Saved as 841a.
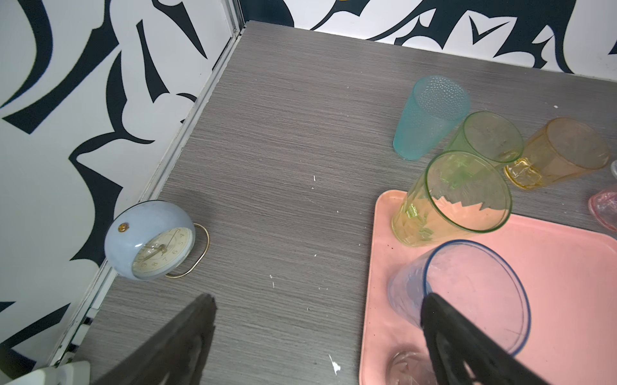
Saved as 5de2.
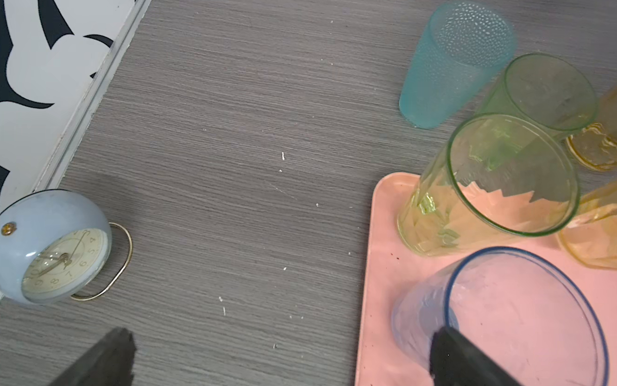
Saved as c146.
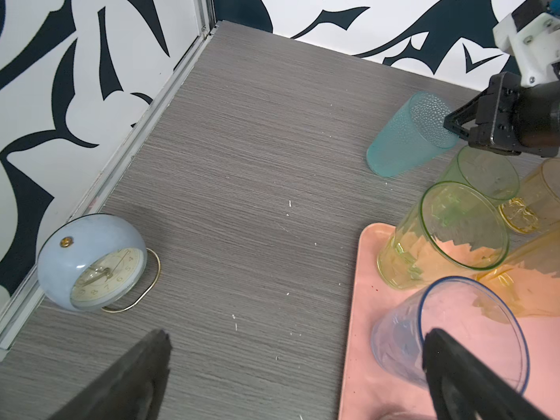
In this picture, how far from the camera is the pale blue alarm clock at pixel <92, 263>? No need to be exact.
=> I'd estimate 26 cm.
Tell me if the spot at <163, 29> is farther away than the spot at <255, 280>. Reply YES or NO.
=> YES
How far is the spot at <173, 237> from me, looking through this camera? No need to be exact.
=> The camera is 36 cm from the spot at <173, 237>.
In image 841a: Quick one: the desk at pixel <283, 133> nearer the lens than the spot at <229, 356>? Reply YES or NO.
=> NO
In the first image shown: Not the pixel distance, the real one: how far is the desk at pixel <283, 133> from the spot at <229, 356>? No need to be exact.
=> I get 33 cm.
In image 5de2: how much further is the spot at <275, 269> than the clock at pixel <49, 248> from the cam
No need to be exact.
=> by 9 cm
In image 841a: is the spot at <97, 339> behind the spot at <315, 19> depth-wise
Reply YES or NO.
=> NO
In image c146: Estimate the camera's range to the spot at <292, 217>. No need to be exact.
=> Approximately 39 cm.
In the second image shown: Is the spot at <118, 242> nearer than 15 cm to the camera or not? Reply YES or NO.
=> NO
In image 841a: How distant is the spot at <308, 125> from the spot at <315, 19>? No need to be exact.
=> My estimate is 31 cm.
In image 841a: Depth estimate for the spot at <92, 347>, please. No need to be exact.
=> Its depth is about 27 cm.
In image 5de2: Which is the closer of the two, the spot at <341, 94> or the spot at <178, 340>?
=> The spot at <178, 340> is nearer.
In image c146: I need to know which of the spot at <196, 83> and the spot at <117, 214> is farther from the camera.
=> Looks like the spot at <196, 83>.
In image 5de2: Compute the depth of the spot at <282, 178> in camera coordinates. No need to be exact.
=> The spot at <282, 178> sits about 35 cm away.
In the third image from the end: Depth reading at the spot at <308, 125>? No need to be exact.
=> 42 cm.
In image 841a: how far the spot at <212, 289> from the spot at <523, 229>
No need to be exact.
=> Around 48 cm, point to point.
